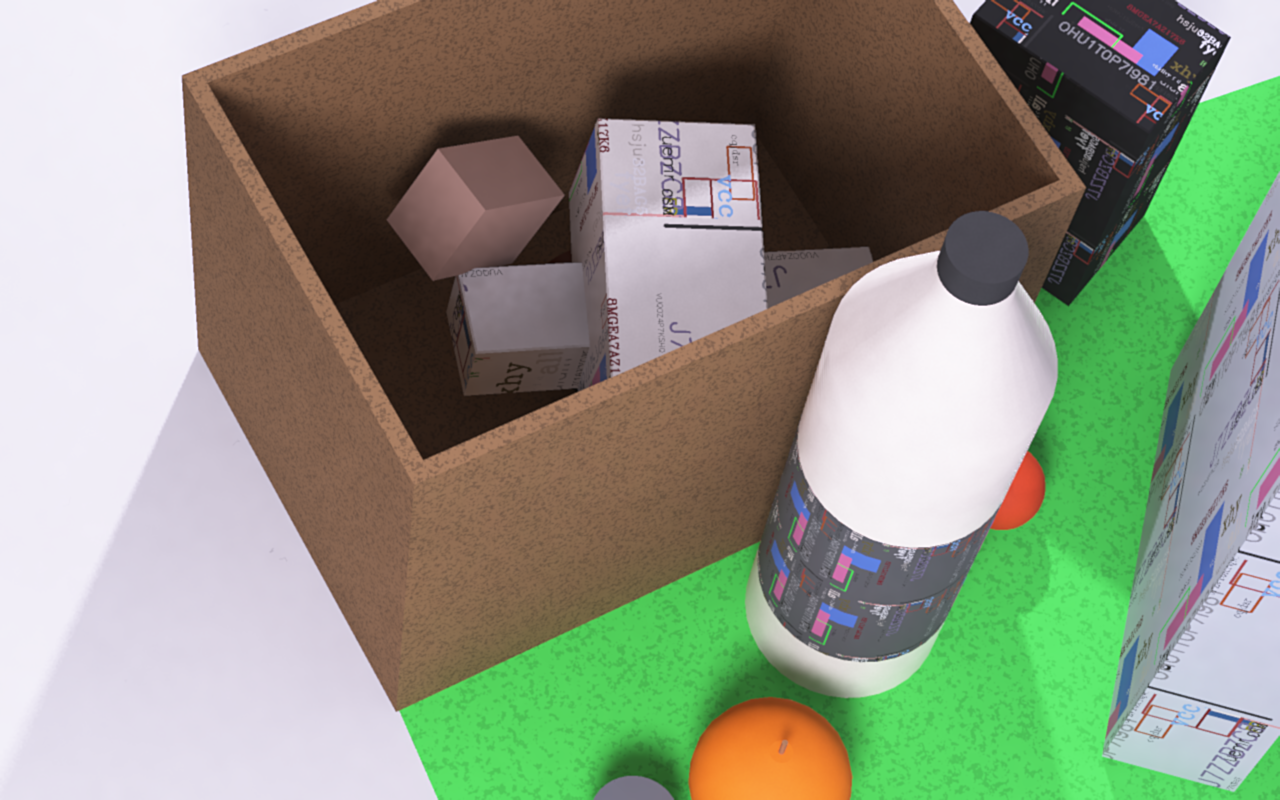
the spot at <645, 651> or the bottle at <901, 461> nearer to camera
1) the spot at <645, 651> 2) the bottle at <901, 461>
2) the bottle at <901, 461>
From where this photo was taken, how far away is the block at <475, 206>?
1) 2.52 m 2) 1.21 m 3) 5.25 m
2) 1.21 m
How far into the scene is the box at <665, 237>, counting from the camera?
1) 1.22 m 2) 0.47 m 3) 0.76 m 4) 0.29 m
1) 1.22 m
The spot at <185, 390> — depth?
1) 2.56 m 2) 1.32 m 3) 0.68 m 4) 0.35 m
2) 1.32 m
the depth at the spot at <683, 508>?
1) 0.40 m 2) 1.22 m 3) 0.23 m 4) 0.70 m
2) 1.22 m
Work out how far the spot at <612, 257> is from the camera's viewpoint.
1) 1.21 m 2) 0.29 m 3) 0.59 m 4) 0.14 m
1) 1.21 m
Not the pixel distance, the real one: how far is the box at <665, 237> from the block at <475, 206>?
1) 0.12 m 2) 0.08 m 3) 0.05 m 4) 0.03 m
2) 0.08 m
